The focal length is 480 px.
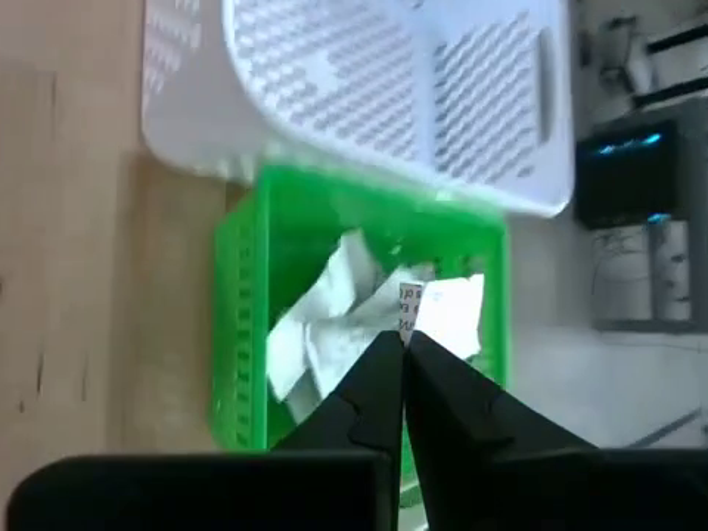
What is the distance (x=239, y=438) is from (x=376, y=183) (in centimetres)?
10.3

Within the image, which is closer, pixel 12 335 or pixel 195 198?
pixel 12 335

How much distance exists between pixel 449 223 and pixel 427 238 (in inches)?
0.87

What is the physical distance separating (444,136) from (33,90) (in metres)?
0.212

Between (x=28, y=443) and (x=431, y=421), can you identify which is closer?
(x=431, y=421)

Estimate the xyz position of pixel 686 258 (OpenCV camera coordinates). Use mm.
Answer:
(1794, -35, 2522)

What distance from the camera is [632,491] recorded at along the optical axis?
0.035 meters

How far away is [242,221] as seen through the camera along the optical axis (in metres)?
0.167

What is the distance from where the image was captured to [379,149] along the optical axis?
0.880ft

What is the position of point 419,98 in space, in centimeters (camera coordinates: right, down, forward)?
(4.1, -10.4, 29.5)

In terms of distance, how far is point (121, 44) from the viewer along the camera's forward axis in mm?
180

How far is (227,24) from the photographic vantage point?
0.113 m

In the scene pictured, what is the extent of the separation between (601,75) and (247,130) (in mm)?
3411

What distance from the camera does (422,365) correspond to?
0.278 ft

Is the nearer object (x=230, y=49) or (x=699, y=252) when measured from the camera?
(x=230, y=49)

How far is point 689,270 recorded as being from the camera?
8.102 ft

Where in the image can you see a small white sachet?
(446, 307)

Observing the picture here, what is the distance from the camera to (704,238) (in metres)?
2.403
